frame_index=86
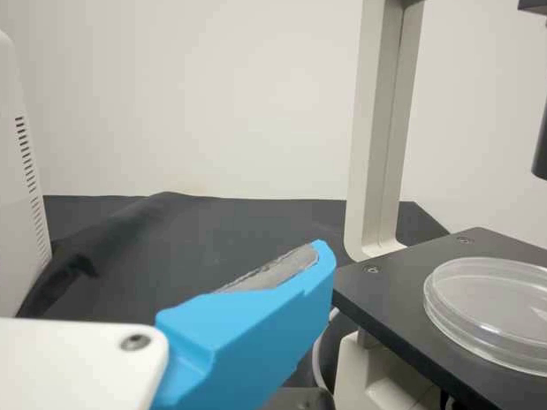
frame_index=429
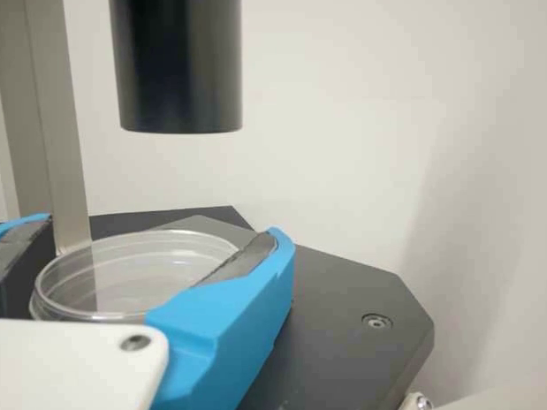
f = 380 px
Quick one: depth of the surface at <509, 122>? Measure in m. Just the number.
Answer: 0.250
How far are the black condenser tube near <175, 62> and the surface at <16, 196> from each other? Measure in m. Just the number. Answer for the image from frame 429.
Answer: 0.168
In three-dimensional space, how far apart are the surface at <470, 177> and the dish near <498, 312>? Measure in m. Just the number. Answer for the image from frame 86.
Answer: 0.822
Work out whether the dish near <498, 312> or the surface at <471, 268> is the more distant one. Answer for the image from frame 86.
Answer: surface at <471, 268>
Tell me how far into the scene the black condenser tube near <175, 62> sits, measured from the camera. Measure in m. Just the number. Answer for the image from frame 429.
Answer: 0.120
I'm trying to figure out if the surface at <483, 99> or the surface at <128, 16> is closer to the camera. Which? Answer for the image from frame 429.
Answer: surface at <128, 16>
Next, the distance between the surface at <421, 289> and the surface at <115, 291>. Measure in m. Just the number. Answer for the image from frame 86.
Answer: 0.489
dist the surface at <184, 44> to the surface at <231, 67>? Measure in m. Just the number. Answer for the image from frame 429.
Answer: 0.018
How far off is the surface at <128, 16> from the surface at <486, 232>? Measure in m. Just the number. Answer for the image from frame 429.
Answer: 0.255
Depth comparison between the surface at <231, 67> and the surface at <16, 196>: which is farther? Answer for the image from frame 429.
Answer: surface at <16, 196>
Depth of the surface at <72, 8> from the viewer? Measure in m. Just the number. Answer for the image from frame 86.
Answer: 0.944
